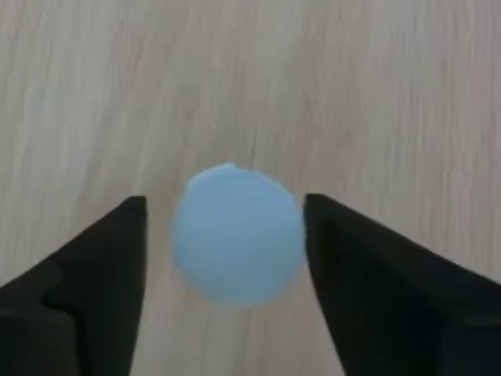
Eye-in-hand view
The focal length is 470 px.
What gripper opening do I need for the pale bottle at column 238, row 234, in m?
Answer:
0.026
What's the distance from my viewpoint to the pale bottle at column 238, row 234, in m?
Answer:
0.089
